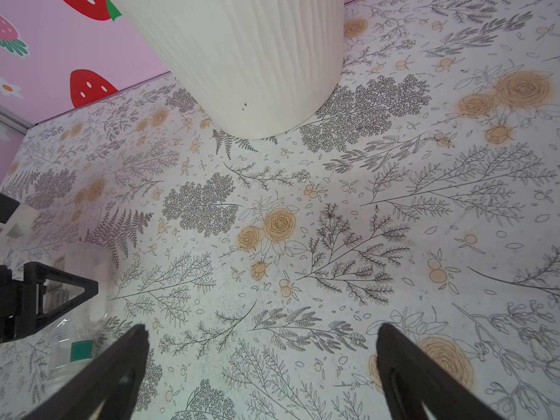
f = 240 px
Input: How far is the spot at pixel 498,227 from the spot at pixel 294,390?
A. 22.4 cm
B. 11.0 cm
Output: A.
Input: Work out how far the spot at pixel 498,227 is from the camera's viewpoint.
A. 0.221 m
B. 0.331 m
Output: A.
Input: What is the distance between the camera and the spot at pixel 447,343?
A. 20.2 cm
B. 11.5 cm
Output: A.
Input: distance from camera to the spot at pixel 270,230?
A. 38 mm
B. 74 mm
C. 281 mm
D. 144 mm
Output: C.
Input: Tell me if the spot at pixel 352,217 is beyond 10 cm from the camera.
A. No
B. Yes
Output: B.
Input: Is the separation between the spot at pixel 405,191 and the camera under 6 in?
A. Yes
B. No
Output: B.
